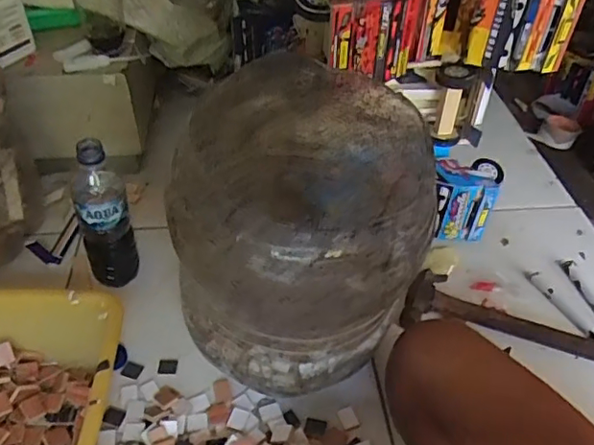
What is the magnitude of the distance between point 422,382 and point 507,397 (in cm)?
7.7

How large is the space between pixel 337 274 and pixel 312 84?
0.702 feet

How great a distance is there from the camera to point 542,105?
1.37 metres

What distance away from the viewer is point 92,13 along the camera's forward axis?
833mm

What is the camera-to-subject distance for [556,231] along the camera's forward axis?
87.4 cm

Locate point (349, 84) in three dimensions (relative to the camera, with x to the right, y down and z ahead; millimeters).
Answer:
(50, -130, 525)

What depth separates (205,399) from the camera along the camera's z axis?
638 mm

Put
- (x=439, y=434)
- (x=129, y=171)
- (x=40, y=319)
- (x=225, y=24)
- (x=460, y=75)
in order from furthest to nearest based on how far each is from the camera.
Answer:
(x=225, y=24)
(x=129, y=171)
(x=460, y=75)
(x=40, y=319)
(x=439, y=434)

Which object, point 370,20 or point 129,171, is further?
point 129,171

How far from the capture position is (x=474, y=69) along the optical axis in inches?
27.34

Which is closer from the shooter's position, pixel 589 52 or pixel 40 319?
pixel 40 319

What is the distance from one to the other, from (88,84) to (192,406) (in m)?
0.48

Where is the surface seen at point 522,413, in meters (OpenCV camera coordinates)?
(0.206, 0.175, 0.514)

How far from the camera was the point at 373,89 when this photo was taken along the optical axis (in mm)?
517

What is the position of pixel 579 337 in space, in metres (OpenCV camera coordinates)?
(0.346, 0.141, 0.692)

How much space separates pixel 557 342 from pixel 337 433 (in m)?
0.30

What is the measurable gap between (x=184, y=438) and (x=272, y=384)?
0.12 m

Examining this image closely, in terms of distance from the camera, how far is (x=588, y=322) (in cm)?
72.0

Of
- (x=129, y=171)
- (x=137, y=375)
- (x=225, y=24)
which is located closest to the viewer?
(x=137, y=375)

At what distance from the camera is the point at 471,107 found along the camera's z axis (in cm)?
79.3

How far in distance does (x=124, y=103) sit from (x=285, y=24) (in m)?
0.27

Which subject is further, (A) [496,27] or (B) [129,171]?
(B) [129,171]

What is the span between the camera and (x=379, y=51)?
59.6cm
